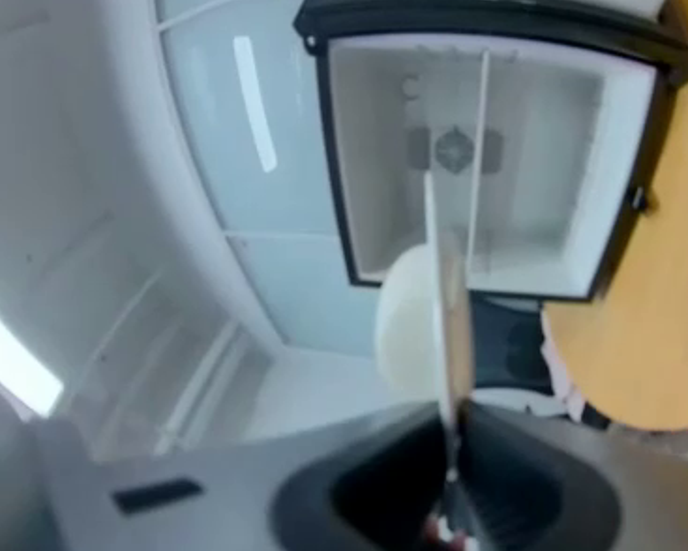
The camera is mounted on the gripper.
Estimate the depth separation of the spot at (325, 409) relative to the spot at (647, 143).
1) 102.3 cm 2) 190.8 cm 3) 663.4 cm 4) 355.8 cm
2
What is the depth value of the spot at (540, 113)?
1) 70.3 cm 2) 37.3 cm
2
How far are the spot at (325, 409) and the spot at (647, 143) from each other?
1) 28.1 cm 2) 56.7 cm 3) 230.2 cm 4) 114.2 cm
3
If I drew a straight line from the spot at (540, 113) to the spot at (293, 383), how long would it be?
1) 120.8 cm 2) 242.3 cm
2
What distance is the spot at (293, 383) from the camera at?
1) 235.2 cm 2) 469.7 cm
1
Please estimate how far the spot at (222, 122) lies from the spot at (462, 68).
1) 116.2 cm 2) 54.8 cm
1
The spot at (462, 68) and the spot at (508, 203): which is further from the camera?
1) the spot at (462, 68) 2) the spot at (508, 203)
2
